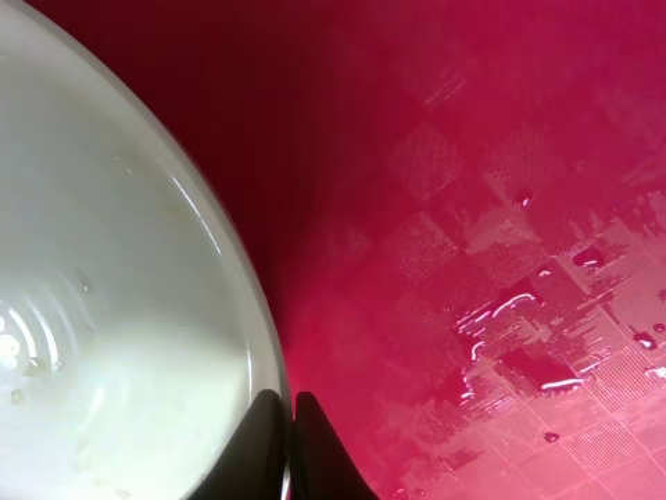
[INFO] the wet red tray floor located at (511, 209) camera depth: 93 mm
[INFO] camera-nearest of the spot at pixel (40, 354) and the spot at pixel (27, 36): the spot at pixel (27, 36)
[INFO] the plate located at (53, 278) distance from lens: 98 mm
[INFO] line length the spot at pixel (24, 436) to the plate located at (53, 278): 53 mm
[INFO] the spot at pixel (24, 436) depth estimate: 116 mm
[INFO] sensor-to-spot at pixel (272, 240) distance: 101 mm
